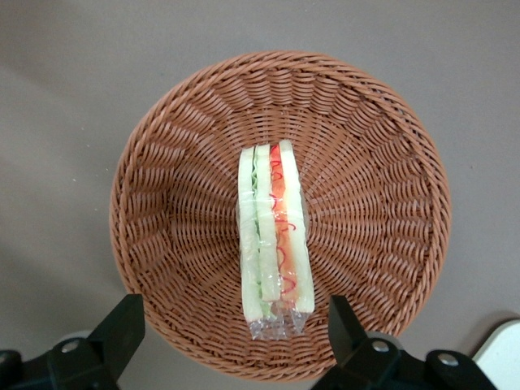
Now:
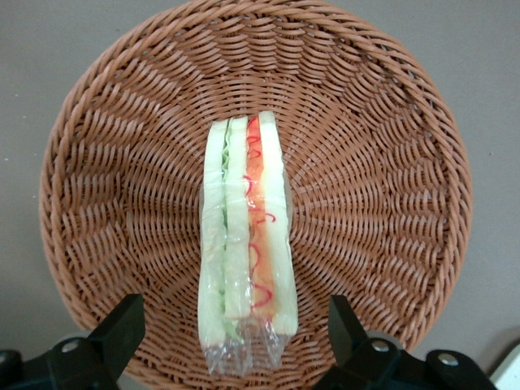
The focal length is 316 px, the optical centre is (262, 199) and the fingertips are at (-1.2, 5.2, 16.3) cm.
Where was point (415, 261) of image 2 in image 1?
[407, 257]
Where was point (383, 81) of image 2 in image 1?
[377, 115]
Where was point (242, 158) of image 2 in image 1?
[268, 180]
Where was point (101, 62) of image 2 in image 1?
[158, 107]
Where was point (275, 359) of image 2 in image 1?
[299, 330]
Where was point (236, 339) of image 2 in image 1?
[271, 316]
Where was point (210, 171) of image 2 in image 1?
[243, 191]
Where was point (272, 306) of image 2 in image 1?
[296, 292]
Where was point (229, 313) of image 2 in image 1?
[266, 297]
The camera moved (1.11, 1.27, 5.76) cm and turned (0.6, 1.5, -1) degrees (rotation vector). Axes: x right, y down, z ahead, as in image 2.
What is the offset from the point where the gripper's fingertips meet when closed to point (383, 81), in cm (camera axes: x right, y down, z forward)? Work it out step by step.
In image 1: (377, 115)
Lens distortion: small
With the camera's turn undone = (377, 115) rotated by (-0.6, -1.5, 1) degrees = (369, 121)
Parallax in y = 121 - 81 = 40 px
Pixels from centre = 121 - 199 = -78 px
Depth = (focal length · move down - pixels from centre · move ahead) / parallax = (316 · 1.27 - (-78) · 5.76) / 40 = (401.32 - (-449.28)) / 40 = 850.6 / 40 = 21.3 cm
Right of the camera = (x - centre x) · depth / focal length = (383 - 262) · 21.3 / 316 = 8.2 cm
Down from the camera = (y - centre y) · depth / focal length = (81 - 199) · 21.3 / 316 = -8.0 cm
From the fingertips = (right, down, depth) - fingertips = (8.2, -8.0, 21.3) - (-1.2, 5.2, 16.3) = (9.4, -13.2, 5.0) cm
If I closed now, would that point be between the fingertips? no
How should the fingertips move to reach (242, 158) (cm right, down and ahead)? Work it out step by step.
In image 1: (268, 180)
Lens distortion: small
With the camera's turn undone = (268, 180) rotated by (-0.6, -1.5, 1) degrees = (260, 183)
Parallax in y = 183 - 158 = 25 px
Pixels from centre = 183 - 199 = -16 px
Depth = (focal length · move down - pixels from centre · move ahead) / parallax = (316 · 1.27 - (-16) · 5.76) / 25 = (401.32 - (-92.16)) / 25 = 493.48 / 25 = 19.7 cm
Right of the camera = (x - centre x) · depth / focal length = (242 - 262) · 19.7 / 316 = -1.2 cm
Down from the camera = (y - centre y) · depth / focal length = (158 - 199) · 19.7 / 316 = -2.6 cm
From the fingertips = (right, down, depth) - fingertips = (-1.2, -2.6, 19.7) - (-1.2, 5.2, 16.3) = (0.0, -7.8, 3.4) cm
If I closed now, would that point be between the fingertips? no
